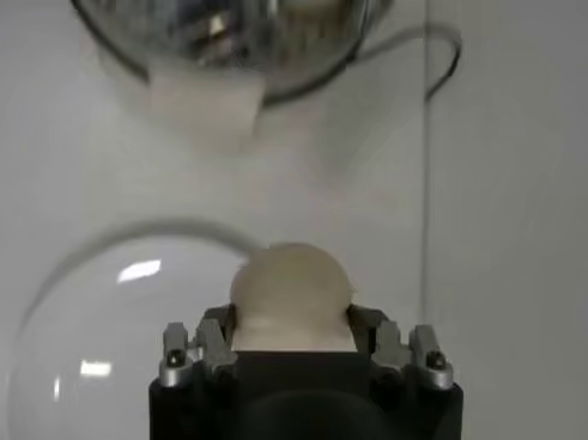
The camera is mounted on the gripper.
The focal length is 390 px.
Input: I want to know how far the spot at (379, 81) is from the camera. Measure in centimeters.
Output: 52.3
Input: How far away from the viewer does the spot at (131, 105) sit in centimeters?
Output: 43.3
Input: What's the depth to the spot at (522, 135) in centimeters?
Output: 54.3
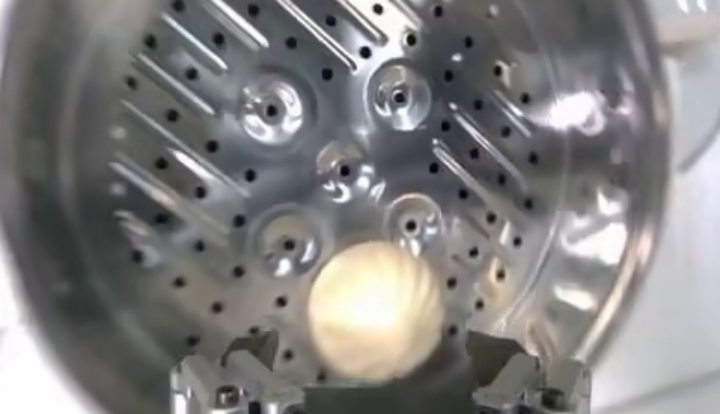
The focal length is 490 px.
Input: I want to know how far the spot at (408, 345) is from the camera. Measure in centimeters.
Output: 24.7
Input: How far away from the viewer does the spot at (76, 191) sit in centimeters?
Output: 22.3
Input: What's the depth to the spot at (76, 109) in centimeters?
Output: 21.9
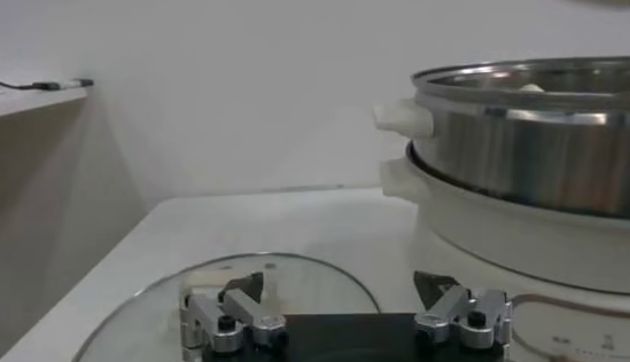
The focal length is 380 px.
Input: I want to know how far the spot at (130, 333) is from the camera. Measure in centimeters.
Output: 37.0
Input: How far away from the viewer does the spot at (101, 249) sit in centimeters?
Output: 74.9
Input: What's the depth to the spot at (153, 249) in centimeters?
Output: 53.1
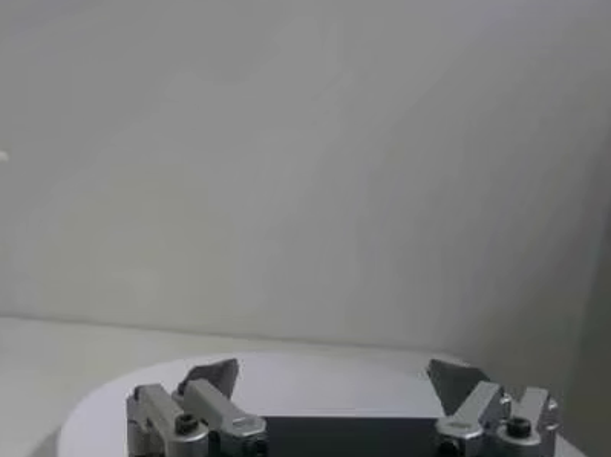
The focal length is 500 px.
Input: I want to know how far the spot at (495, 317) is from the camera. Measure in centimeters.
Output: 74.8
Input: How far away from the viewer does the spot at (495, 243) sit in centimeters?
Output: 73.5
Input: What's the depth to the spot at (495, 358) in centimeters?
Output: 75.5
